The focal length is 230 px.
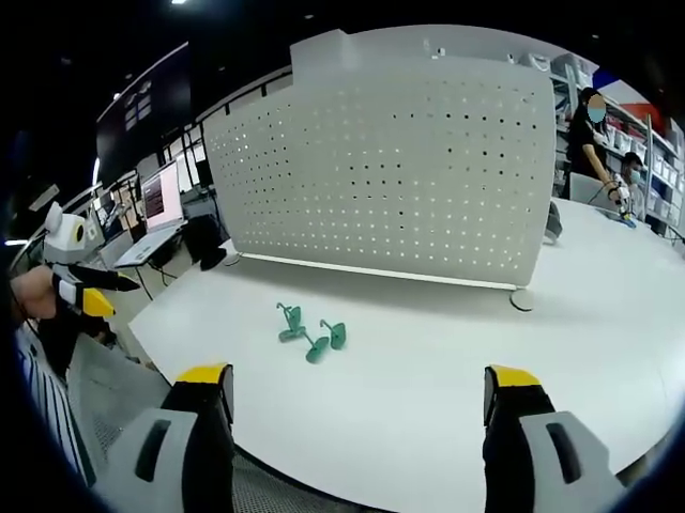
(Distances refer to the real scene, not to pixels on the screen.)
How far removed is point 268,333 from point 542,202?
0.481 metres

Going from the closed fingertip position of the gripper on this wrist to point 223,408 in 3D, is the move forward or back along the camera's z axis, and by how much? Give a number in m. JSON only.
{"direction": "back", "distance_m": 0.061}

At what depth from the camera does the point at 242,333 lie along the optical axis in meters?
0.337

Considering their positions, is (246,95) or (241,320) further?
(246,95)

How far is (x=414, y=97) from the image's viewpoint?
0.814ft

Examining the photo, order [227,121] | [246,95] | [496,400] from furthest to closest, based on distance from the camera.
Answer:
[246,95] → [227,121] → [496,400]

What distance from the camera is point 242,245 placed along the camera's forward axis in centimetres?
56.5

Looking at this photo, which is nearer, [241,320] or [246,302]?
[241,320]

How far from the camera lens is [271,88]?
2.909 m

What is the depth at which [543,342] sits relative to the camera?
0.774ft

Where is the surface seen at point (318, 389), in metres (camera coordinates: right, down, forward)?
(-0.047, 0.157, 0.247)

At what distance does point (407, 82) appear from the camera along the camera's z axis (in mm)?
238

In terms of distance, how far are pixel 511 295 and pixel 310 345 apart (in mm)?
347

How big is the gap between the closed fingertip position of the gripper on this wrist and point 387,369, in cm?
15.9

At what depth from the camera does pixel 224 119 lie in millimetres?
368

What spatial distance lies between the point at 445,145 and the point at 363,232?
0.207 meters

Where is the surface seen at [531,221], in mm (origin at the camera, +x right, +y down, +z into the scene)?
(273, -64, 272)

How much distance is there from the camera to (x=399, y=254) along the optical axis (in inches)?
15.77

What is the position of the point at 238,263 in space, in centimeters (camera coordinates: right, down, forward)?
(-32.2, 0.1, 56.0)

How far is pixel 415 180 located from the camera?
12.52 inches

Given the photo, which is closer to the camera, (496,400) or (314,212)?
(496,400)

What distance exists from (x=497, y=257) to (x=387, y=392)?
273mm

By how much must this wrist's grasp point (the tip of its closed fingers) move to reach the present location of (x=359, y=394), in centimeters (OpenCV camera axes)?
(-0.8, 10.1, 10.9)

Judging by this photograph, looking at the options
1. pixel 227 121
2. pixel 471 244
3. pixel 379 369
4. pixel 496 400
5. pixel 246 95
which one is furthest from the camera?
pixel 246 95

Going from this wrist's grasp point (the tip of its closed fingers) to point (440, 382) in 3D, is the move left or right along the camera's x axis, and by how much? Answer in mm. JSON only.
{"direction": "right", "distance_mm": 90}

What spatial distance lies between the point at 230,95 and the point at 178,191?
14.460 ft

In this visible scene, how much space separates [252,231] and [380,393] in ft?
1.536
